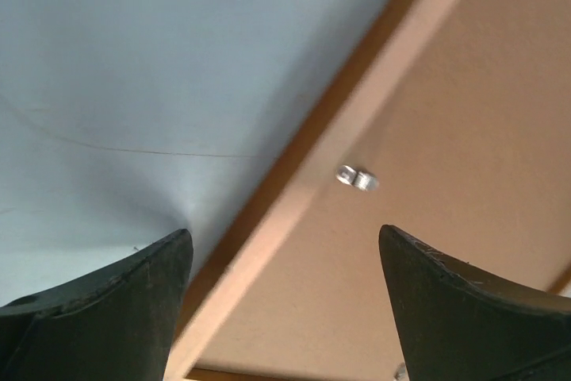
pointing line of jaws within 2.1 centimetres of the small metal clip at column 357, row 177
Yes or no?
No
